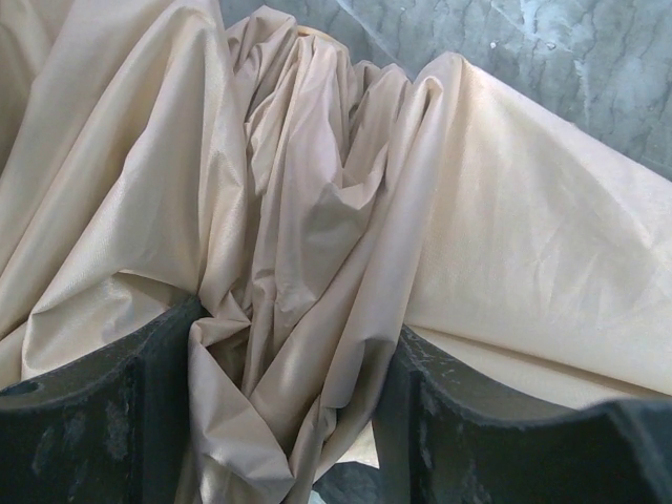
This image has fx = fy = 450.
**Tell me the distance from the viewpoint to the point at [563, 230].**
13.7 cm

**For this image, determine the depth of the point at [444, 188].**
13.9 cm

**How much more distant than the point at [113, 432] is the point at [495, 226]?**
6.6 cm

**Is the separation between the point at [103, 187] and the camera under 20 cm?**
yep

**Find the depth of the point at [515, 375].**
14.7 cm

